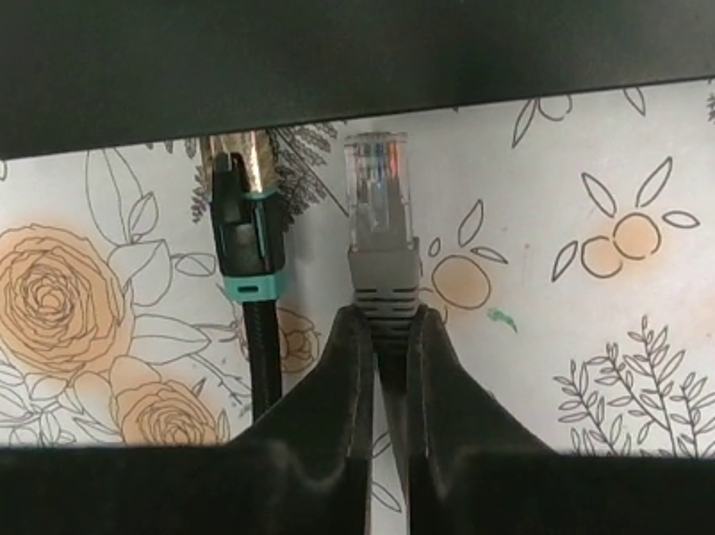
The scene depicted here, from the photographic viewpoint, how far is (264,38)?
116mm

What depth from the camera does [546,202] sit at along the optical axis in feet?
0.455

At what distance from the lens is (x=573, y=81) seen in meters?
0.107

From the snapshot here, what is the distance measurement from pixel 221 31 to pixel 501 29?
4.7 cm

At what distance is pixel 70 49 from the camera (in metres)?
0.125

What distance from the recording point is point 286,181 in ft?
0.491

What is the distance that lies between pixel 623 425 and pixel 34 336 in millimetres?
140

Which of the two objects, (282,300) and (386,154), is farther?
(282,300)

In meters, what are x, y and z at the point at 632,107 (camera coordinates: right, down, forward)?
(0.053, -0.030, 0.129)

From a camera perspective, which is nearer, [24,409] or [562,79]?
[562,79]

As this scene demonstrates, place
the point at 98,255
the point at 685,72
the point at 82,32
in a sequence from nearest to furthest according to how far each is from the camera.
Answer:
the point at 685,72 < the point at 82,32 < the point at 98,255

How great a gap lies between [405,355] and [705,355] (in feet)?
0.206

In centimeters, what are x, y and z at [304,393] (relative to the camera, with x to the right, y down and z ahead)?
(-0.7, 1.7, 9.8)

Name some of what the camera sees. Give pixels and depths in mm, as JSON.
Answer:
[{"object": "teal collar", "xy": [254, 288], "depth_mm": 140}, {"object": "grey plug", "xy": [380, 236], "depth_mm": 130}]

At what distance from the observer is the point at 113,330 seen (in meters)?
0.171

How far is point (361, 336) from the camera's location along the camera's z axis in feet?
0.409

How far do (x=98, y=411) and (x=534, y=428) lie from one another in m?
0.106

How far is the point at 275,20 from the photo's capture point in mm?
115
